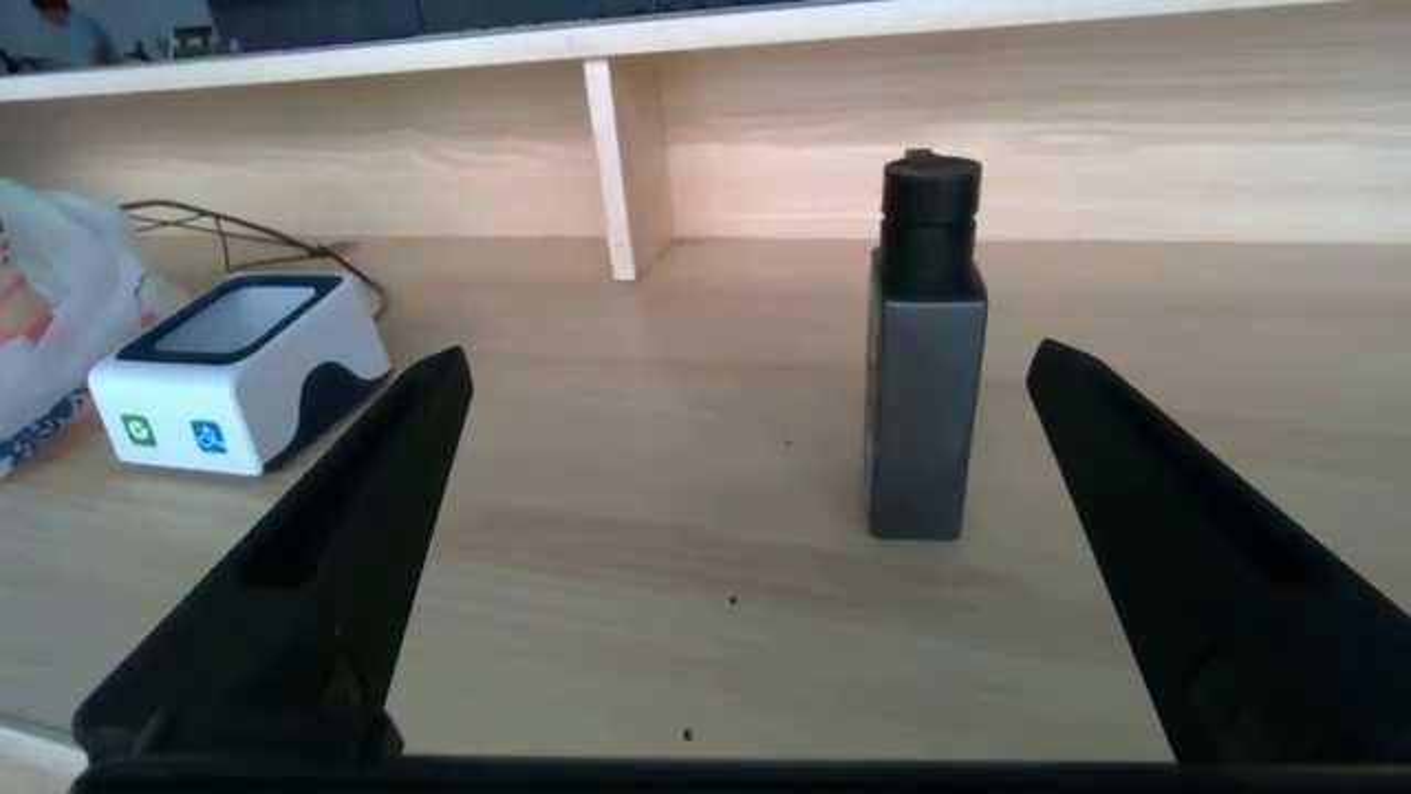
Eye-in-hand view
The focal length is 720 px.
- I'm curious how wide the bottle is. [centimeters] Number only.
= 3.7
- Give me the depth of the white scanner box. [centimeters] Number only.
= 34.0
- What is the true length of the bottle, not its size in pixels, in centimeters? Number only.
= 14.2
